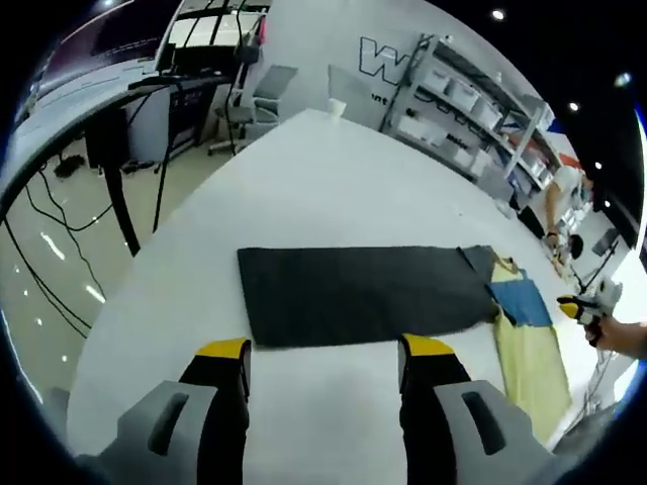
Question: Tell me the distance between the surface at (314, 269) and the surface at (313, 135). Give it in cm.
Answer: 41.6 cm

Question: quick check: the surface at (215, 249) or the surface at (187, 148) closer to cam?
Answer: the surface at (215, 249)

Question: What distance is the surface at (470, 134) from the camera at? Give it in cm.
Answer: 212.6 cm

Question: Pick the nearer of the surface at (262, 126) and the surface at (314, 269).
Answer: the surface at (314, 269)

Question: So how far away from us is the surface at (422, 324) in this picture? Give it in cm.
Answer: 17.8 cm

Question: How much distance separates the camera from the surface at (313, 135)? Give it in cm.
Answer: 48.6 cm

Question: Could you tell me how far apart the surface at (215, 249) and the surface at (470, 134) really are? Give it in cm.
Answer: 314.7 cm

